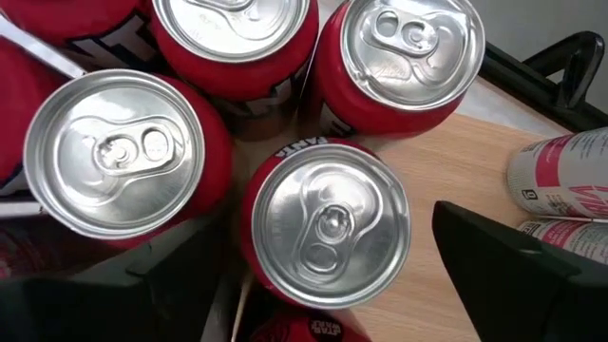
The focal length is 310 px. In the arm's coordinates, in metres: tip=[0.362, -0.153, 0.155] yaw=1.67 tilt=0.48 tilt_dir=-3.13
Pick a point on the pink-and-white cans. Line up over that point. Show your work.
Pink-and-white cans: pixel (560, 176)
Spot straight below the gripper: (331, 223)
Error right in the picture ≈ 0.157 m
Error up in the picture ≈ 0.027 m
Picture right, in the arm's axes = (cos(yaw), sin(yaw)) = (cos(1.67), sin(1.67)) = (-0.099, 0.995)
Picture up, in the arm's axes = (-sin(yaw), cos(yaw)) = (-0.995, -0.099)
Move = error right × picture right + error up × picture up = 0.157 × (-0.099, 0.995) + 0.027 × (-0.995, -0.099) = (-0.042, 0.154) m
Goal = tip + move = (0.362, -0.153) + (-0.042, 0.154) = (0.320, 0.001) m
Length of the move = √((-0.042)² + 0.154²) = 0.160 m
Lined up before the move (within 0.02 m)? 0.160 ≥ 0.02, so no
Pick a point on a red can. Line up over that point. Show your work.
Red can: pixel (327, 223)
Spot straight below the gripper: (331, 223)
Error right in the picture ≈ -0.003 m
Error up in the picture ≈ 0.000 m
Picture right, in the arm's axes = (cos(yaw), sin(yaw)) = (cos(1.67), sin(1.67)) = (-0.099, 0.995)
Picture up, in the arm's axes = (-sin(yaw), cos(yaw)) = (-0.995, -0.099)
Move = error right × picture right + error up × picture up = -0.003 × (-0.099, 0.995) + 0.000 × (-0.995, -0.099) = (0.000, -0.003) m
Goal = tip + move = (0.362, -0.153) + (0.000, -0.003) = (0.362, -0.156) m
Length of the move = √(0.000² + (-0.003)²) = 0.003 m
Lined up before the move (within 0.02 m)? 0.003 < 0.02, so yes
